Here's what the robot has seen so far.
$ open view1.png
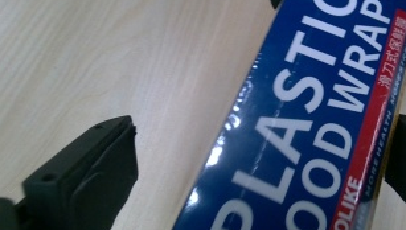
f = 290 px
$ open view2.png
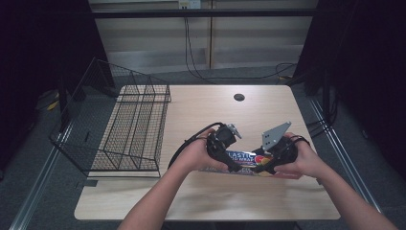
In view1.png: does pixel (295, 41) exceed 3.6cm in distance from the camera yes
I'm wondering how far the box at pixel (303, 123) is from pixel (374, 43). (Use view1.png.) 3.7cm
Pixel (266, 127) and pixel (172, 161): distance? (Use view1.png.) 12.1cm
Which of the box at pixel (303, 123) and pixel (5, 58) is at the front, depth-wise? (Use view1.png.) the box at pixel (303, 123)
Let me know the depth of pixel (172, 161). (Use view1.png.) 19.0cm
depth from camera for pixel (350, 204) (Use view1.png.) 7.1cm
